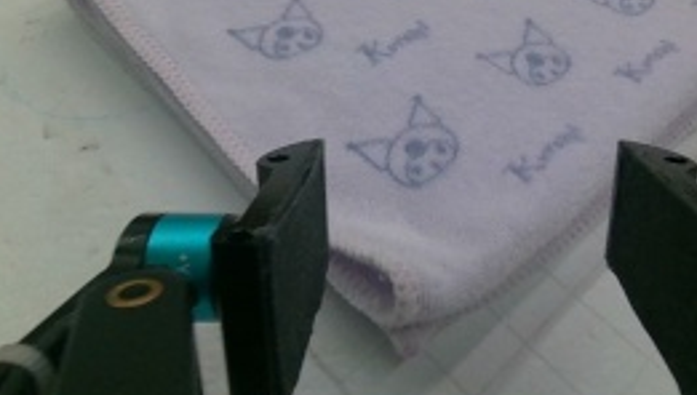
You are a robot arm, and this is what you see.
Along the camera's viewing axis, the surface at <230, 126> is 16 centimetres out.
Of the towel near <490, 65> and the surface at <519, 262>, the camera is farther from the towel near <490, 65>.
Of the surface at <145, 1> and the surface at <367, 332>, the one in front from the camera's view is the surface at <367, 332>.
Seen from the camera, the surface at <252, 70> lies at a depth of 18 centimetres.
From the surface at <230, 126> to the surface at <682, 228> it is 12 centimetres.
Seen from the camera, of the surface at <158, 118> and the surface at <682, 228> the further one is the surface at <158, 118>.
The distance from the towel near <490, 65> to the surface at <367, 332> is 9 centimetres.
